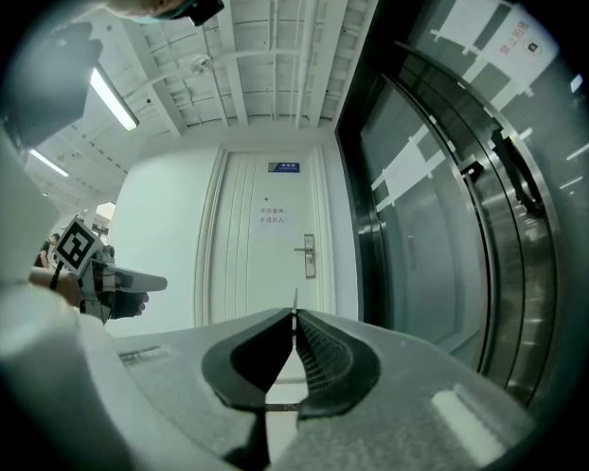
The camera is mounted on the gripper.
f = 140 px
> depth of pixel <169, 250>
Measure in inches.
roughly 37.3 in
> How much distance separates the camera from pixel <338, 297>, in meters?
roughly 0.950 m
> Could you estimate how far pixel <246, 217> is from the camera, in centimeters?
roughly 110.5 cm
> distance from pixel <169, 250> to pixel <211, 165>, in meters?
roughly 0.846 m
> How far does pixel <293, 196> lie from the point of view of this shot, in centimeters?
roughly 117.0 cm
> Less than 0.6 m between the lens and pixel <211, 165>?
nope
